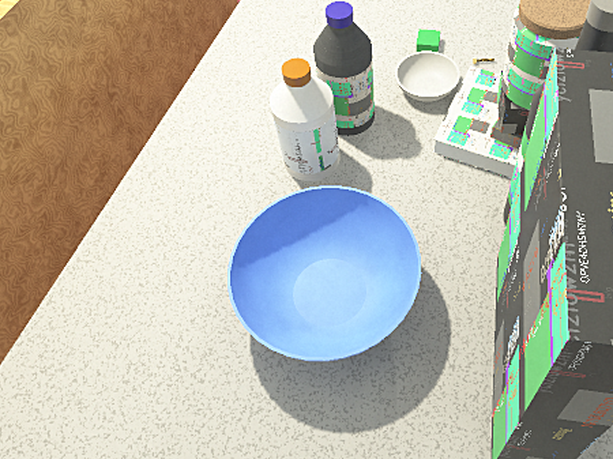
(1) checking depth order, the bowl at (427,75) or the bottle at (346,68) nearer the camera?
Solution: bottle
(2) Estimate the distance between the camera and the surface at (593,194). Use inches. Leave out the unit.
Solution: 12.8
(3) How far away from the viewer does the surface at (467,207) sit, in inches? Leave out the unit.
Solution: 26.8
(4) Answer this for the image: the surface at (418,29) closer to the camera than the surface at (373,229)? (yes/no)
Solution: No
